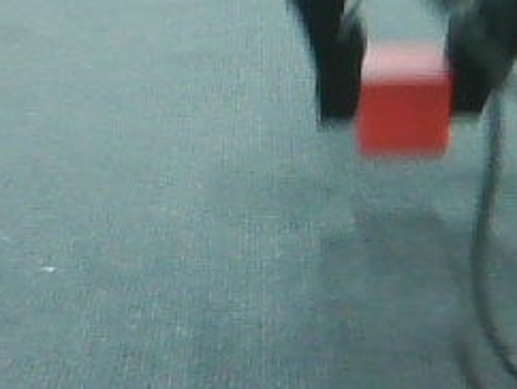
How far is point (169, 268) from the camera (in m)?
0.408
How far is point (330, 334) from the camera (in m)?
0.356
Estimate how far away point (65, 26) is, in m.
0.753
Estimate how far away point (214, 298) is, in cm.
38.2
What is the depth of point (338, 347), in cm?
35.0
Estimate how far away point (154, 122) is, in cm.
56.5
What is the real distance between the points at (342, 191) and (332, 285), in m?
0.092
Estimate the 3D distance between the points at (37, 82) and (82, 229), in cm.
23.2
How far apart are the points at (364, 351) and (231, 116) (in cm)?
25.3
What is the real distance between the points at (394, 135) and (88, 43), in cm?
34.5
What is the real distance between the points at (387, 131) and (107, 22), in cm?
39.3
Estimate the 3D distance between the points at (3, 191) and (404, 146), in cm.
18.4
